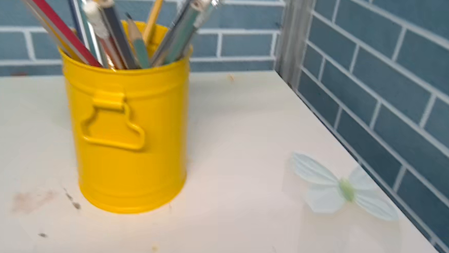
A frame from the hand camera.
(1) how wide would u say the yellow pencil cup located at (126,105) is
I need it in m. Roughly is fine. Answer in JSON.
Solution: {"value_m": 0.08}
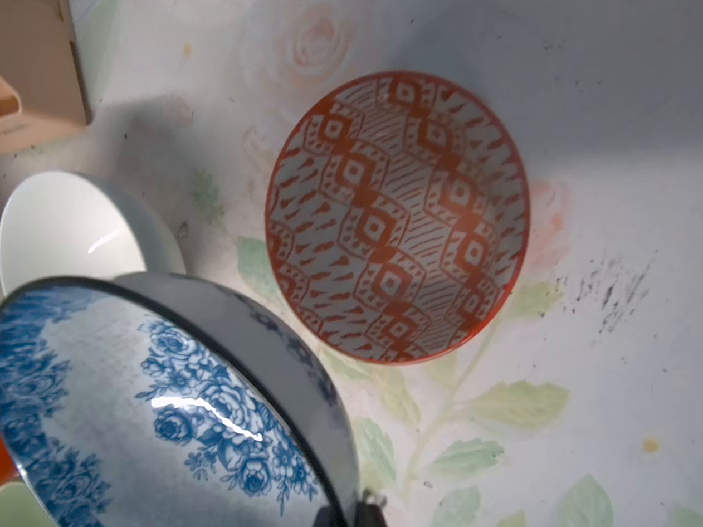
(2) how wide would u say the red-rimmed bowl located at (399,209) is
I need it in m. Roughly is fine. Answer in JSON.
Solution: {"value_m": 0.11}
